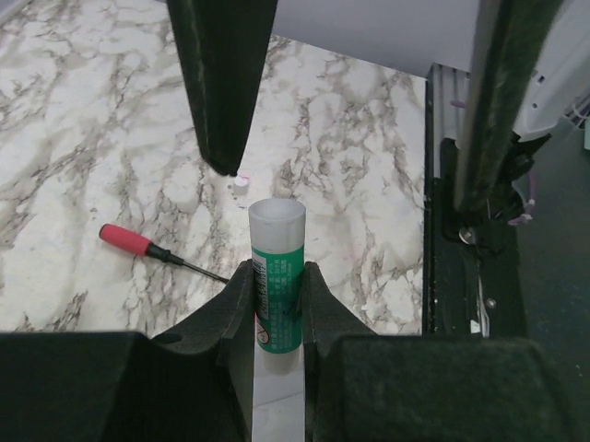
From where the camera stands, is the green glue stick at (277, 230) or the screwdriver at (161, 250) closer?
The green glue stick is closer to the camera.
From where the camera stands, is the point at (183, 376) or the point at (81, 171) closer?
The point at (183, 376) is closer to the camera.
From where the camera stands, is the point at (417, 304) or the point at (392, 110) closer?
The point at (417, 304) is closer to the camera.
